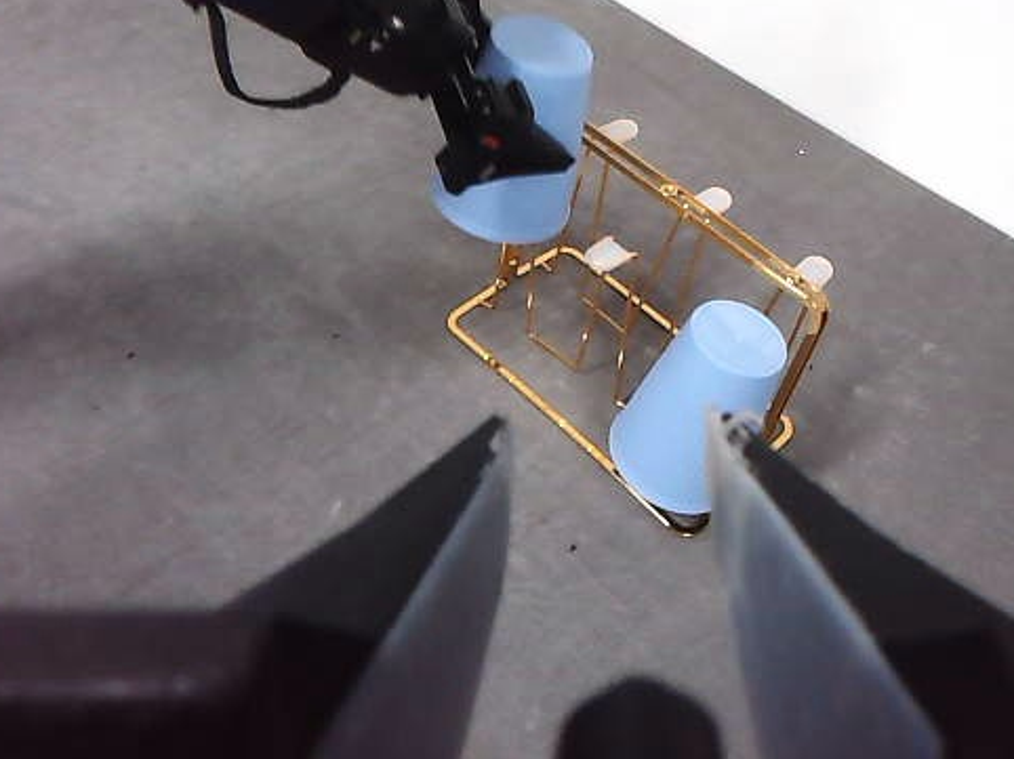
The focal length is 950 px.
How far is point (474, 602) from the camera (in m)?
0.11
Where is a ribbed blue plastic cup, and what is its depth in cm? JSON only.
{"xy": [724, 362], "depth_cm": 49.2}
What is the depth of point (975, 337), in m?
0.76
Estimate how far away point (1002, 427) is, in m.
0.69
